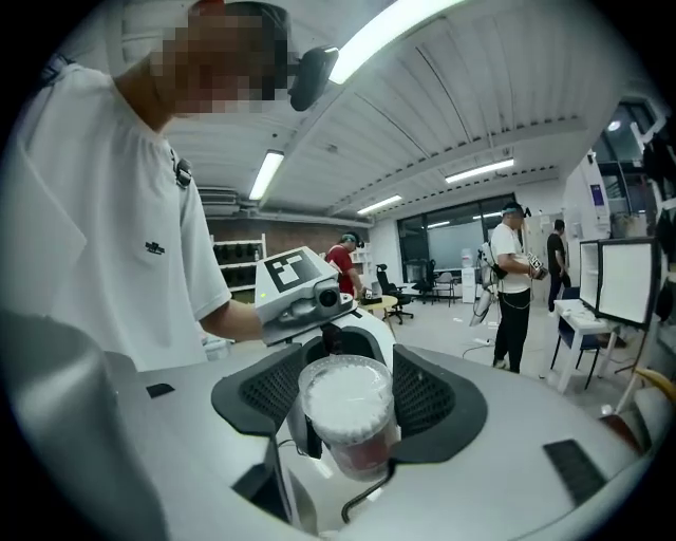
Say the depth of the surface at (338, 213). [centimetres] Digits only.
474.4
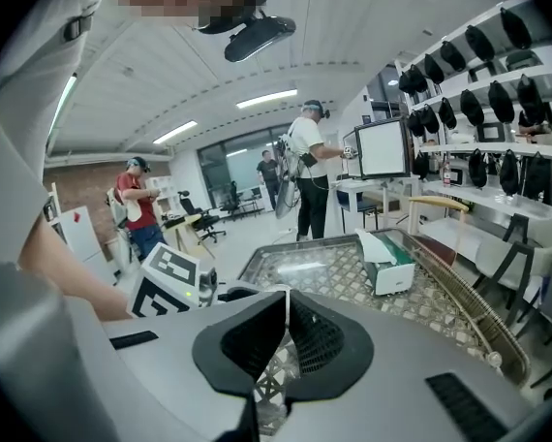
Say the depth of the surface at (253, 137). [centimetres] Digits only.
411.0
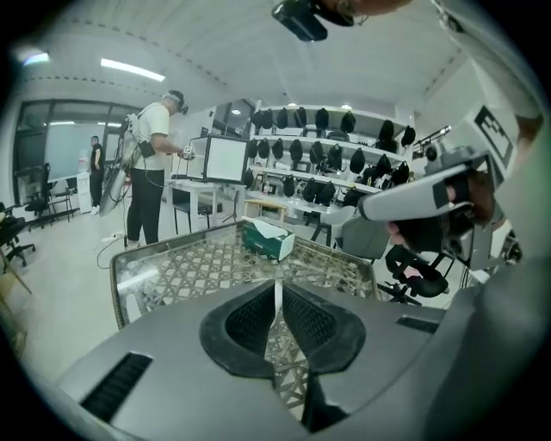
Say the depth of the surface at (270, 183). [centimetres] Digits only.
179.5
